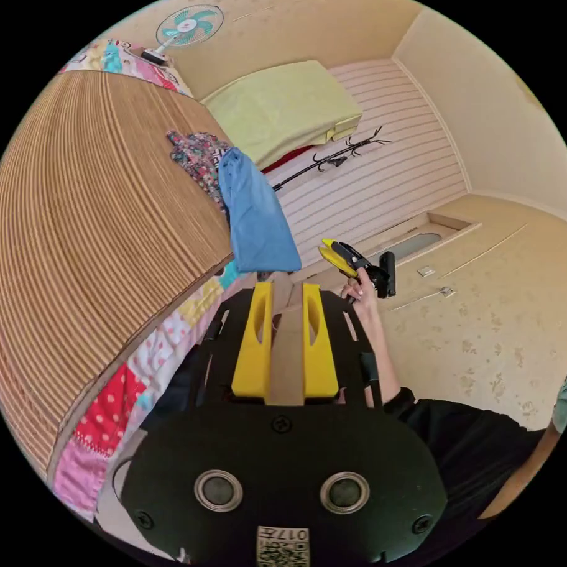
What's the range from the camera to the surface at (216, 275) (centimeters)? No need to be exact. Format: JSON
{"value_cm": 33}
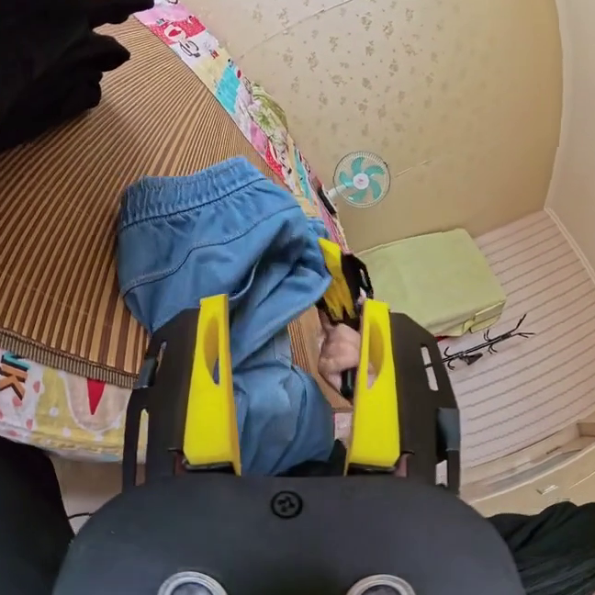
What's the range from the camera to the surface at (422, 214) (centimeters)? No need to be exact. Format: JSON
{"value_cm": 204}
